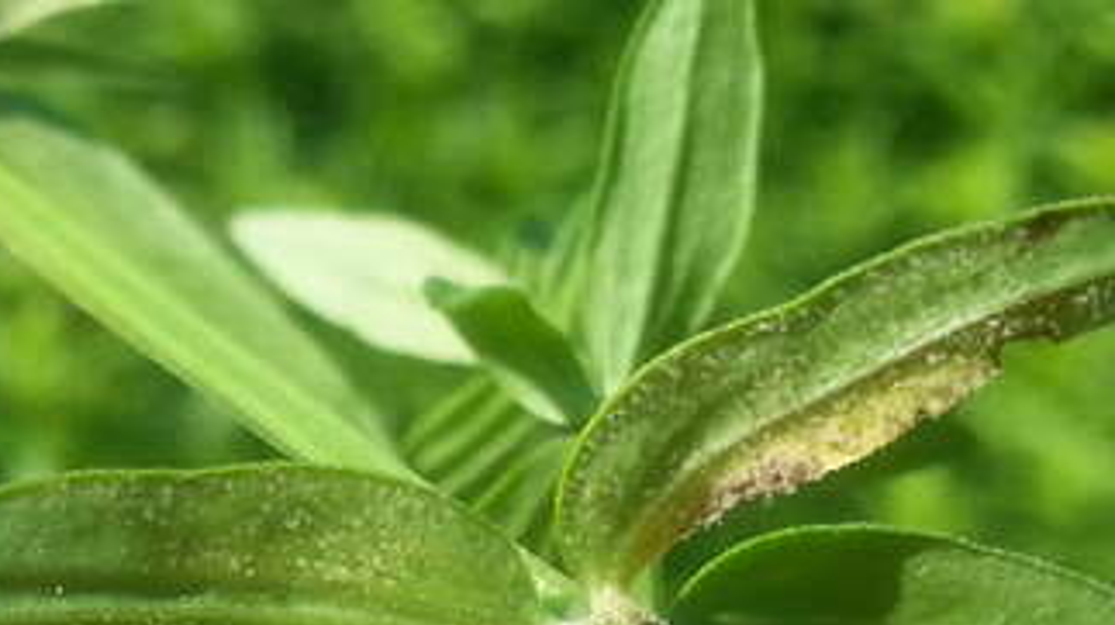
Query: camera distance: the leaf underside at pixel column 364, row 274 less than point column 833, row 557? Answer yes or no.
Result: No
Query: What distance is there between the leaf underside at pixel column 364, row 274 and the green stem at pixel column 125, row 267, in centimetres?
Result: roughly 2.1 cm
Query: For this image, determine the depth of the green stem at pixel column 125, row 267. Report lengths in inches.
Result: 6.6 in from the camera.
